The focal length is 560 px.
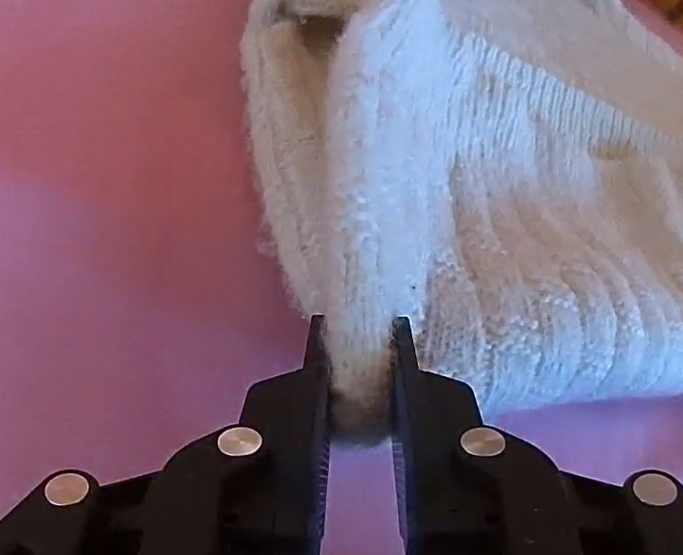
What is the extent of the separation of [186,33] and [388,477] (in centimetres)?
17.7

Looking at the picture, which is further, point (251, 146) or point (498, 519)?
point (251, 146)

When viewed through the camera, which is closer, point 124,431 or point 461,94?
point 124,431

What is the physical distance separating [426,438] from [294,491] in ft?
0.07

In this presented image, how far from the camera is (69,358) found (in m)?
0.13

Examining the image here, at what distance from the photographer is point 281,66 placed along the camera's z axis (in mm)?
183

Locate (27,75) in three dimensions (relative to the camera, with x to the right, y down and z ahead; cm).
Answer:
(-10.8, -6.4, 15.9)

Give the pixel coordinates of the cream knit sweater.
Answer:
[543, 228]

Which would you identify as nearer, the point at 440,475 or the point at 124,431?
the point at 440,475

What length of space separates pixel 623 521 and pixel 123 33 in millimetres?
212

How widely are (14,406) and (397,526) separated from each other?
0.11 meters

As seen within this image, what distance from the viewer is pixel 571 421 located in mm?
206

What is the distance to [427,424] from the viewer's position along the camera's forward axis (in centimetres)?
8.9

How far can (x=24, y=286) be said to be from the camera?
13.5 centimetres

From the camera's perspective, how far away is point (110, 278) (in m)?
0.15

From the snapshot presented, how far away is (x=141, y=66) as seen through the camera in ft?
0.60

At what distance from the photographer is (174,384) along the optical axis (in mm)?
145

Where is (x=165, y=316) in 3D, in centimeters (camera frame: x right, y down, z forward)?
(-4.9, 1.2, 15.1)
